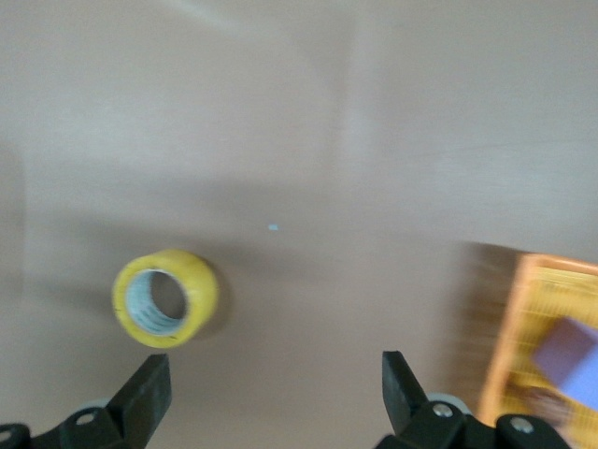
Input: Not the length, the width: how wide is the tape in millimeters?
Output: approximately 117 mm
